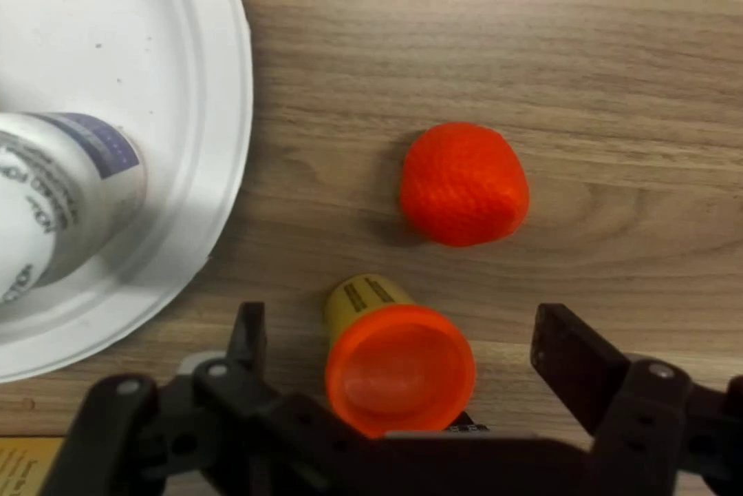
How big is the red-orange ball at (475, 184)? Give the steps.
Real size ≈ 4.1 cm
Opposite edges: (401, 184), (526, 184)
Size in pixels = 526 − 401 = 125 px
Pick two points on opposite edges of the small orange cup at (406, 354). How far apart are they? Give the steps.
Real size ≈ 4.9 cm
Opposite edges: (328, 356), (471, 354)
Size in pixels = √((471 − 328)² + (356 − 354)²) = 143 px
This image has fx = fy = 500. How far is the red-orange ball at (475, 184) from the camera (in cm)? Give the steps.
Depth = focal length × real size / size in pixels = 500 × 4.1 / 125 = 16.4 cm
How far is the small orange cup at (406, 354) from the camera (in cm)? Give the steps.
Depth = focal length × real size / size in pixels = 500 × 4.9 / 143 = 17.1 cm
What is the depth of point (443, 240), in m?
0.181
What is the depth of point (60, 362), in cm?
19.1
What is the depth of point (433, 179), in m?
0.169
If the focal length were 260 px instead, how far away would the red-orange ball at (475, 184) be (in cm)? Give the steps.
Depth = focal length × real size / size in pixels = 260 × 4.1 / 125 = 8.5 cm
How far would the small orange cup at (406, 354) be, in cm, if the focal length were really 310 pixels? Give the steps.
Depth = focal length × real size / size in pixels = 310 × 4.9 / 143 = 10.6 cm
